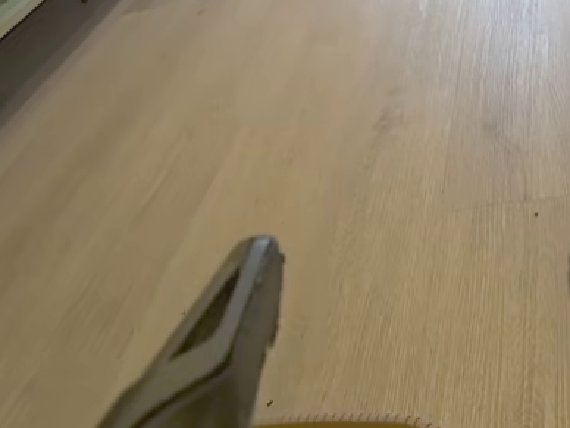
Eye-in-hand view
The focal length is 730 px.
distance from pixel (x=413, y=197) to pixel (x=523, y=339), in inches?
approx. 11 inches
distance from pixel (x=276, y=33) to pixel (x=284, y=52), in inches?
approx. 4 inches
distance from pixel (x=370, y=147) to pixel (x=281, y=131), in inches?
approx. 7 inches
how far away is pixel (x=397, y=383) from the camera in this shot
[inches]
approx. 28 inches
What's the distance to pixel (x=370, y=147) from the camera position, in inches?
approx. 41 inches
